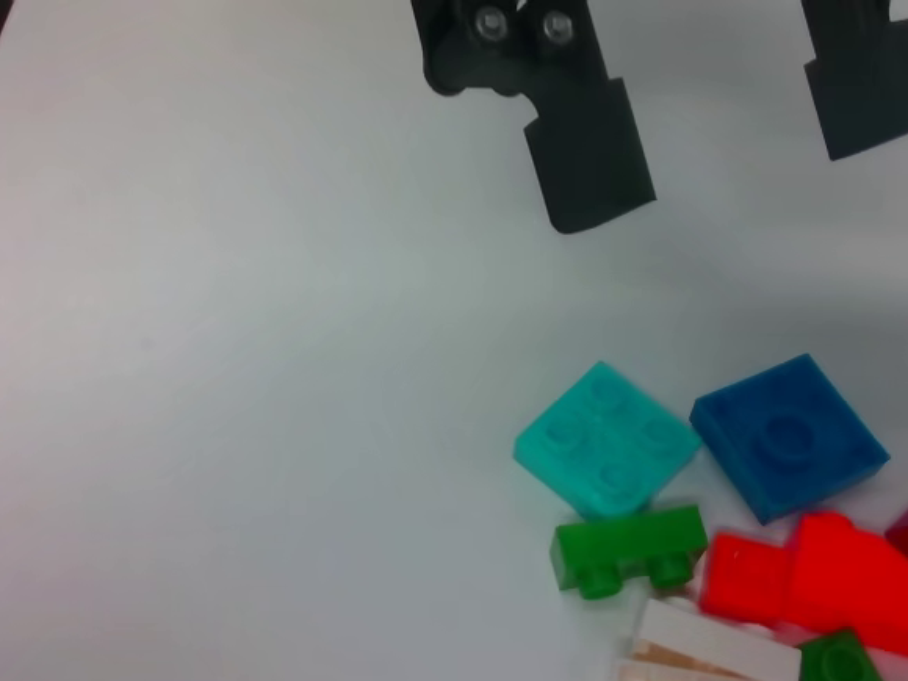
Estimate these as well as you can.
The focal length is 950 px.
Does the teal block at pixel column 605, row 446 stretch wider than 1 centimetre? Format: JSON -> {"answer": true}
What distance separates the teal block at pixel column 605, row 446 from the camera in centimeters? No need to be exact. Format: JSON -> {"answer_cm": 22}
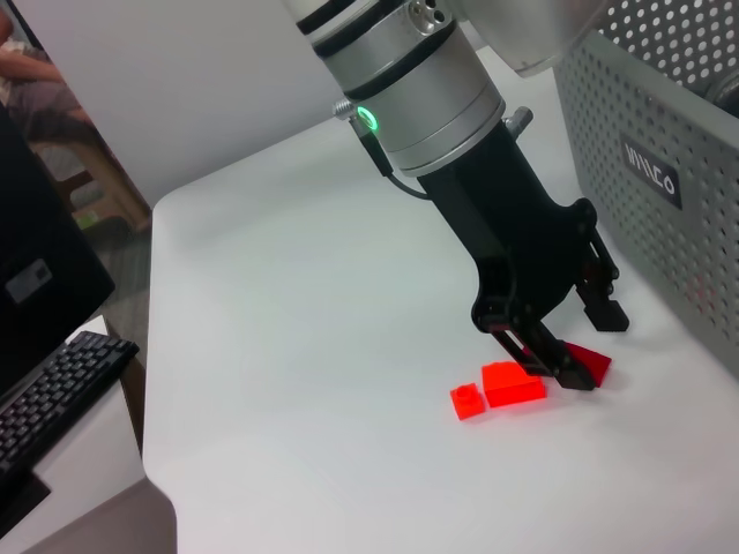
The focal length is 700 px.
Does the small red block at pixel column 506, row 383 stretch wider than 2 centimetres? Format: JSON -> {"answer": true}
What distance separates the small red block at pixel column 506, row 383 from the camera in centimeters? No need to be exact. Format: JSON -> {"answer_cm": 39}
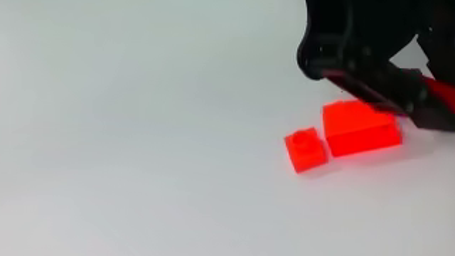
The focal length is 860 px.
What distance separates the small red block at pixel column 304, row 145 from the camera in centimeters? No need to be exact. Format: JSON -> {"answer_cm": 40}
